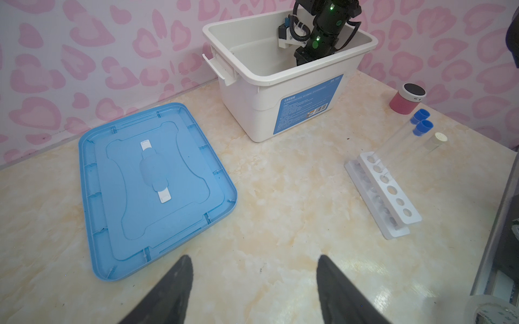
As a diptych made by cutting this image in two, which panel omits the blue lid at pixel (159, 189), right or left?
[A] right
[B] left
[A] right
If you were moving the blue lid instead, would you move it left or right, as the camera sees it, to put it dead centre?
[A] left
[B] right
[B] right
